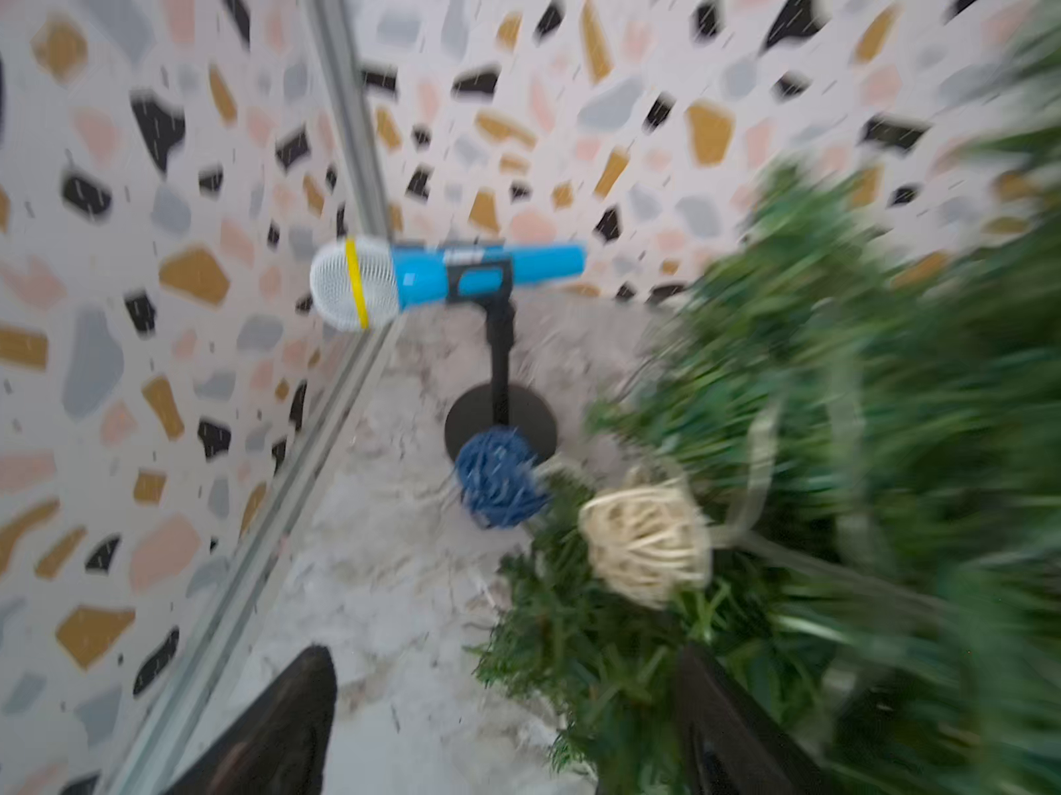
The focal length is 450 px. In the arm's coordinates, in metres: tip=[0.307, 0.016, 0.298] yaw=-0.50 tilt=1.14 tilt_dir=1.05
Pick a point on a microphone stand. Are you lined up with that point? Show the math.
Microphone stand: pixel (533, 418)
Going straight down, the gripper lands at: (495, 756)
Offset right in the image ≈ 0.038 m
Offset up in the image ≈ 0.275 m
Image right, in the arm's axes = (cos(yaw), sin(yaw)) = (cos(-0.50), sin(-0.50)) = (0.878, -0.479)
Image up, in the arm's axes = (-sin(yaw), cos(yaw)) = (0.479, 0.878)
Move = offset right × image right + offset up × image up = 0.038 × (0.878, -0.479) + 0.275 × (0.479, 0.878) = (0.165, 0.223) m
Target = tip + move = (0.307, 0.016) + (0.165, 0.223) = (0.472, 0.239) m
Length of the move = √(0.165² + 0.223²) = 0.277 m
Lined up (within 0.02 m)? 0.277 ≥ 0.02, so no
